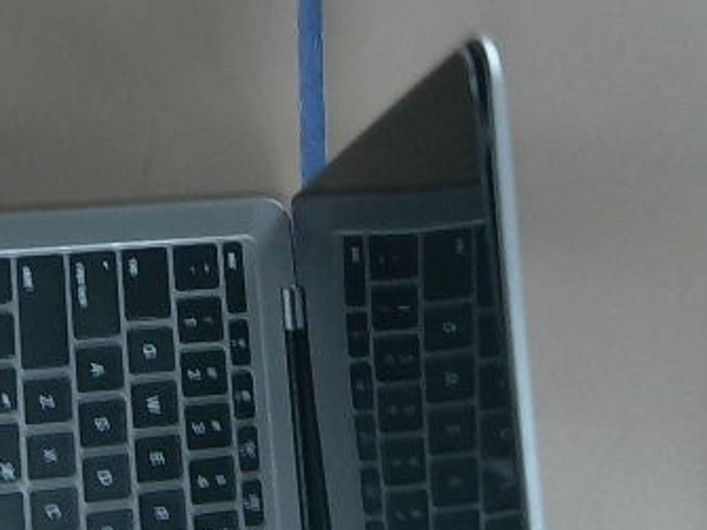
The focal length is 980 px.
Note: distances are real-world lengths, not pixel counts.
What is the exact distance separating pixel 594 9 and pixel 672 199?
8.5cm

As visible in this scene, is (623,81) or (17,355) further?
(623,81)

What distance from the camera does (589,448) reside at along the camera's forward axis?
15.53 inches

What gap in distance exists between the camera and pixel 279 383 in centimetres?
36.4

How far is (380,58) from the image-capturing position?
0.389 meters

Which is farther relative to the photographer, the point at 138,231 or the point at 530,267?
the point at 530,267

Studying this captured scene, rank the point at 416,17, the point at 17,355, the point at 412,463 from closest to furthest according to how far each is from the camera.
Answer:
the point at 412,463
the point at 17,355
the point at 416,17

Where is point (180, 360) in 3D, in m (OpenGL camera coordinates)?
(-0.063, -0.035, -0.358)

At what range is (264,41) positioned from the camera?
379 millimetres

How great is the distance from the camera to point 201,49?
14.72 inches

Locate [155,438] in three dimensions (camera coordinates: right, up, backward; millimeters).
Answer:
(-72, -62, -353)

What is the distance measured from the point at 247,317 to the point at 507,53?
151 mm

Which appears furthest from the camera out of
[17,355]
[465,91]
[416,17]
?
[416,17]

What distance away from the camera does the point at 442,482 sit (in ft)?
0.815

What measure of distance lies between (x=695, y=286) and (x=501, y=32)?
0.426 feet

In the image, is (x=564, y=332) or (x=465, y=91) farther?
(x=564, y=332)

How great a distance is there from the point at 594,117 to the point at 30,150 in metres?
0.224

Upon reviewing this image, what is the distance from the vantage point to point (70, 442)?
0.346m

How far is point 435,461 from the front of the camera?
0.822 ft

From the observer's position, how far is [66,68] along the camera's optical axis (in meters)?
0.362

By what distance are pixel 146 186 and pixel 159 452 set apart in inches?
3.87

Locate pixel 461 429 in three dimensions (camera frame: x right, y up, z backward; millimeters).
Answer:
(25, -38, -232)

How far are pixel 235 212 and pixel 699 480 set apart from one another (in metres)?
0.213
